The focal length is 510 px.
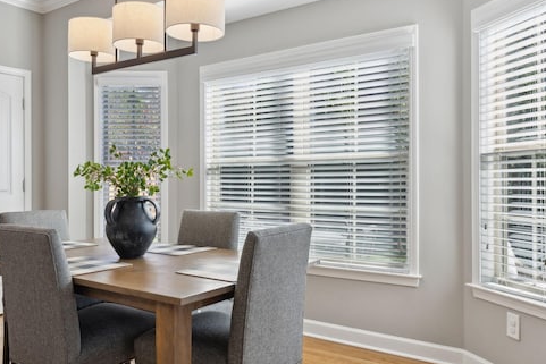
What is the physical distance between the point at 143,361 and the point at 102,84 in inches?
117

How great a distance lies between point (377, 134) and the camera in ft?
11.2

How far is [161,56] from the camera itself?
2331 mm

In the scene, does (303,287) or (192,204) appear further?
(192,204)

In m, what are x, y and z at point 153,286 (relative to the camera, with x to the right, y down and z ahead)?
(-0.43, 0.37, 1.79)

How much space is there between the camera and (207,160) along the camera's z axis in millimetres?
4208

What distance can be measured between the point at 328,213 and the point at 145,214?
1571mm

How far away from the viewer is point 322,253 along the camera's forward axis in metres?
3.66

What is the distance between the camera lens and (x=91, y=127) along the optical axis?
437cm

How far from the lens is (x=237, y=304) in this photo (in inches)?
70.6

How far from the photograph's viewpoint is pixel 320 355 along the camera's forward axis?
3.27 meters

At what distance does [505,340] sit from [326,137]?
167 centimetres

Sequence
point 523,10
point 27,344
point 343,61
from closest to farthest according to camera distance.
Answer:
point 27,344 → point 523,10 → point 343,61

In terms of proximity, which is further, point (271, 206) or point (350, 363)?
point (271, 206)

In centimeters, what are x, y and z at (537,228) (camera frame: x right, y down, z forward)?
(132, 23, 262)

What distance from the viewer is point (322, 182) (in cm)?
365

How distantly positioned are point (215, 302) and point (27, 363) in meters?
0.86

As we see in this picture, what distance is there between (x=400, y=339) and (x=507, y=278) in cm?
84

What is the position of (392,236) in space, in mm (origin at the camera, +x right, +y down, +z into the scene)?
(773, 355, 3356)

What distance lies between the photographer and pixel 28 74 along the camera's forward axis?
170 inches

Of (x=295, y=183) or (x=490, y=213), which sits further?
(x=295, y=183)

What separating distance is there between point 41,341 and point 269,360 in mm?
893

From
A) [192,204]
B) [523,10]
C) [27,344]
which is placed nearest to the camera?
[27,344]
